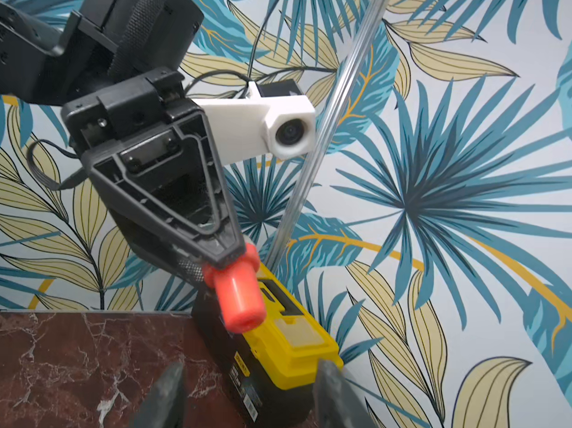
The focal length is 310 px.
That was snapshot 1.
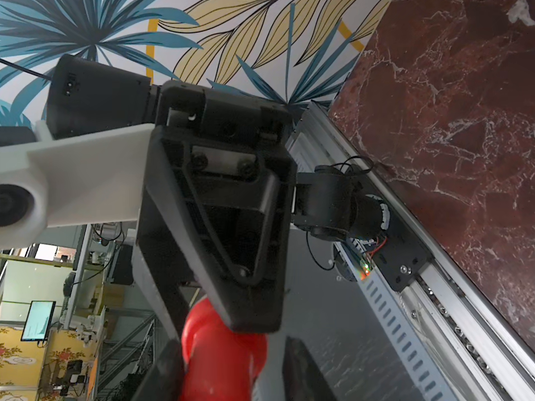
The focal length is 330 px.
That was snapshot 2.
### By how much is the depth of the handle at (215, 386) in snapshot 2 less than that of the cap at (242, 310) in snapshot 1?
47 millimeters.

